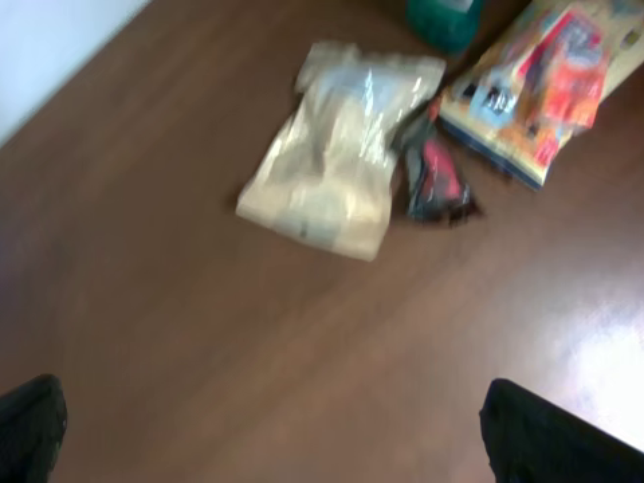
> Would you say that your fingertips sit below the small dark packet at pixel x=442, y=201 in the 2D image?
yes
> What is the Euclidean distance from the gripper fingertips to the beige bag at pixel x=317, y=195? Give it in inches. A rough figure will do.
15 inches
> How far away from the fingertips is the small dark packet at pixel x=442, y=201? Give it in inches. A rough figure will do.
16 inches
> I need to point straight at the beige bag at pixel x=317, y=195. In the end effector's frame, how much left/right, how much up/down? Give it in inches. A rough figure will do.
right: 2 inches, then down: 3 inches
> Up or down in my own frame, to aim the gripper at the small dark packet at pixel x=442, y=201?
down
